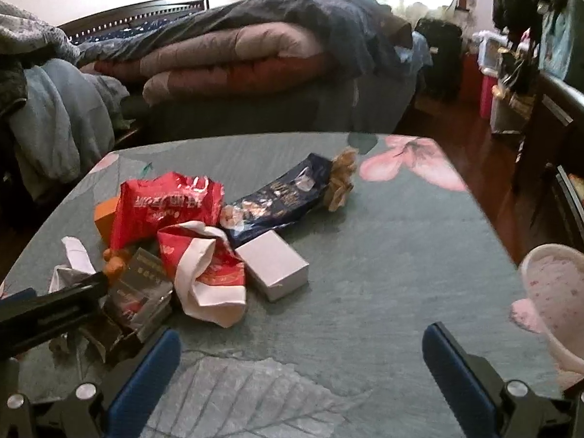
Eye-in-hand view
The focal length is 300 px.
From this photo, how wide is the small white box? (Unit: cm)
about 4.0 cm
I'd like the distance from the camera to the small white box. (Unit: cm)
about 21.6 cm
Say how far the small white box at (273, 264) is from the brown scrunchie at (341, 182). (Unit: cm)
about 11.5 cm
